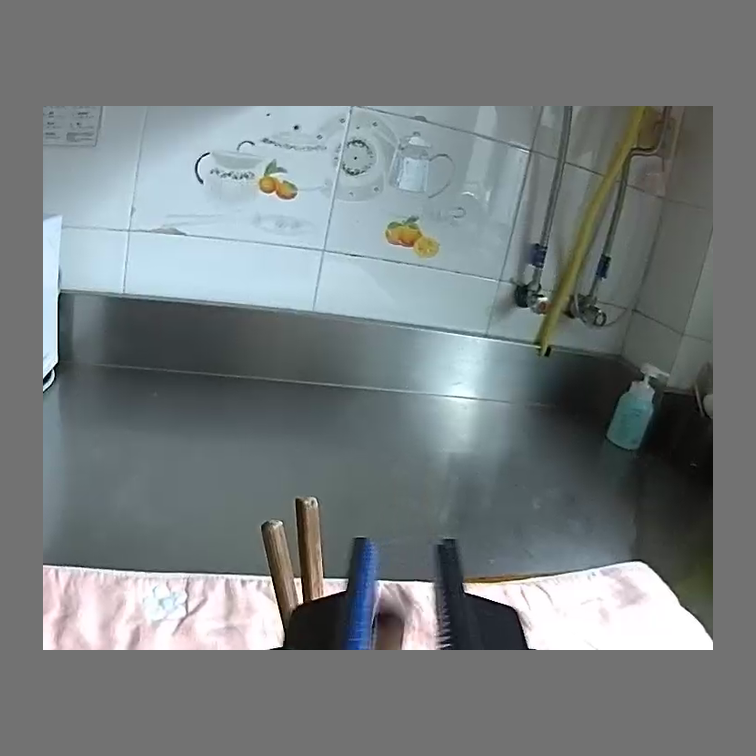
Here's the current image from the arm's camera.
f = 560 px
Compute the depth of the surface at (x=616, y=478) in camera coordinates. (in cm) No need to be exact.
The distance from the camera to the surface at (x=616, y=478) is 84 cm.
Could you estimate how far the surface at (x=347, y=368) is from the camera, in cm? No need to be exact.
From the viewpoint of this photo, the surface at (x=347, y=368) is 99 cm away.
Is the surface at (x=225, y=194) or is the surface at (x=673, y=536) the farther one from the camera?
As for the surface at (x=225, y=194) and the surface at (x=673, y=536), the farther away is the surface at (x=225, y=194).
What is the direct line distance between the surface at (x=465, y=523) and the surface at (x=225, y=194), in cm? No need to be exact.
The vector from the surface at (x=465, y=523) to the surface at (x=225, y=194) has a length of 62 cm.
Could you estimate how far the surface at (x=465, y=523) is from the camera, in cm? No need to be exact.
The range from the camera to the surface at (x=465, y=523) is 64 cm.
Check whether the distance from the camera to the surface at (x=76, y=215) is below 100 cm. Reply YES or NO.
YES
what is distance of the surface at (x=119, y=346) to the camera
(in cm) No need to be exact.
The estimated depth of the surface at (x=119, y=346) from the camera is 88 cm.
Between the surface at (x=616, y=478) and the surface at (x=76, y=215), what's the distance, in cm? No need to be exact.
The actual distance between the surface at (x=616, y=478) and the surface at (x=76, y=215) is close to 98 cm.
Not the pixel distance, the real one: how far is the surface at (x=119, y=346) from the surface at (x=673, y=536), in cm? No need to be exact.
In the real scene, the surface at (x=119, y=346) and the surface at (x=673, y=536) are separated by 91 cm, point to point.
